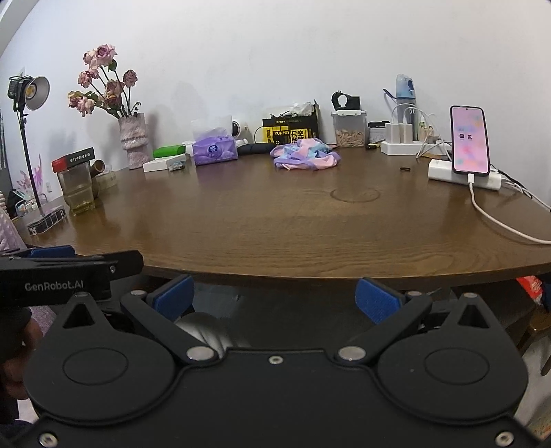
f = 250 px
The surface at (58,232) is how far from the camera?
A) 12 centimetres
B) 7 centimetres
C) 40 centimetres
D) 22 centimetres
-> C
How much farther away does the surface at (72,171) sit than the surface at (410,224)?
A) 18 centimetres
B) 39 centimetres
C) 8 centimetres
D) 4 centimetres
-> A
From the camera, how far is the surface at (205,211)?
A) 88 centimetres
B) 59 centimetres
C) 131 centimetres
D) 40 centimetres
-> D
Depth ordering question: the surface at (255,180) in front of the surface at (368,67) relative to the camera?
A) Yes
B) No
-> A
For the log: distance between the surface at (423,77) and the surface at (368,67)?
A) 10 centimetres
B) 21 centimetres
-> B
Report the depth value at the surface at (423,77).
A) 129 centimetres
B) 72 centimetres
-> B
